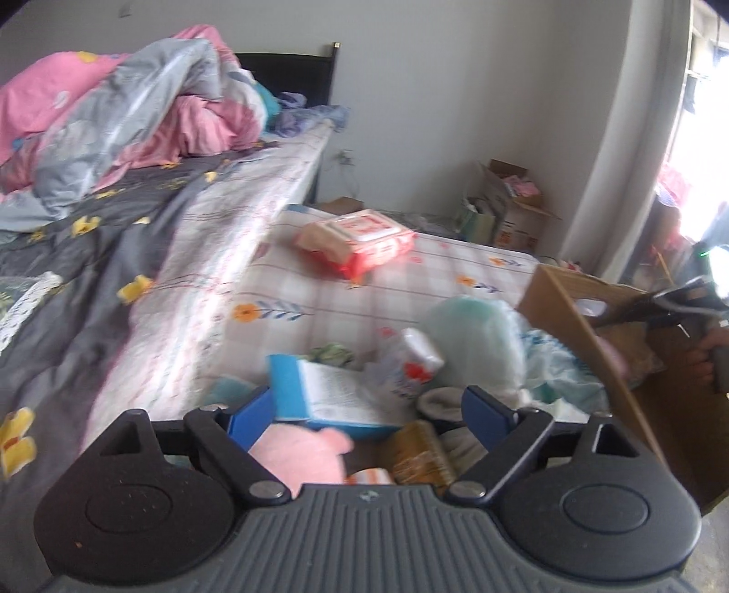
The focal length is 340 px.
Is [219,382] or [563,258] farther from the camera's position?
[563,258]

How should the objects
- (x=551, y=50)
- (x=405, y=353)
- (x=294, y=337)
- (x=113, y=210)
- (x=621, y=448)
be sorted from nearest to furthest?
(x=621, y=448)
(x=405, y=353)
(x=294, y=337)
(x=113, y=210)
(x=551, y=50)

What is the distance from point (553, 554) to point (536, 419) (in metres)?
0.053

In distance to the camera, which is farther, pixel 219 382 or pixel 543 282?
pixel 543 282

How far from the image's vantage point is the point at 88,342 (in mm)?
246

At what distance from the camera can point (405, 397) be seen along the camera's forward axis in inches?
11.46

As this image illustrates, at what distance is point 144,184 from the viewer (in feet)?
2.193

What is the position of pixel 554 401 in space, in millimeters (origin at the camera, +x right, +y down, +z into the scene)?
(158, 77, 251)

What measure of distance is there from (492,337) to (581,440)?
0.743 feet

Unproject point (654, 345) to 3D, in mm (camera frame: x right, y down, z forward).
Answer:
(493, 61, 430)

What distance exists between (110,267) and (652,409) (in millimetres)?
813

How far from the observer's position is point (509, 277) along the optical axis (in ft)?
2.060

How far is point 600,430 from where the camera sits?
7.6 centimetres

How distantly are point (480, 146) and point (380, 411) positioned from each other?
199.0 cm

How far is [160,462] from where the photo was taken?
6.1 centimetres

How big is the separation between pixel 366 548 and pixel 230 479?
0.034 meters

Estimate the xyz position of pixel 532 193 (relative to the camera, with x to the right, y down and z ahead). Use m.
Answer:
(0.910, -0.651, 1.649)

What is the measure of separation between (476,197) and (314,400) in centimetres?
201.6

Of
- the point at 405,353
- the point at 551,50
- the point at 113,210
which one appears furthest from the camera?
the point at 551,50

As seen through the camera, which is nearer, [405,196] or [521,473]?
[521,473]

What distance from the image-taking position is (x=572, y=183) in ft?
4.912

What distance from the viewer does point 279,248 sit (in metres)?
0.542

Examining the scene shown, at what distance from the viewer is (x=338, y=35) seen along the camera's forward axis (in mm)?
1406
